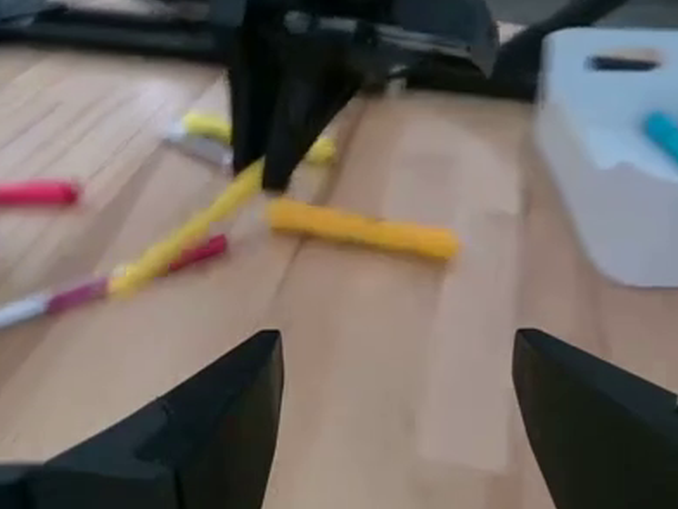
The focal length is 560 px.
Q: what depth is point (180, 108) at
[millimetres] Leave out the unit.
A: 489
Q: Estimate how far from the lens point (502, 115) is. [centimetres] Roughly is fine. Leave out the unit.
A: 48
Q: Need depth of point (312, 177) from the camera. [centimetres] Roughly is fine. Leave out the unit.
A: 41
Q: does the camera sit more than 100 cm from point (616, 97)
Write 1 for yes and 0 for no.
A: 0
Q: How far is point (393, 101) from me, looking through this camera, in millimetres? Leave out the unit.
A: 496
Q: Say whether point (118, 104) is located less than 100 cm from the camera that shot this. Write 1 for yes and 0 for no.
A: 1
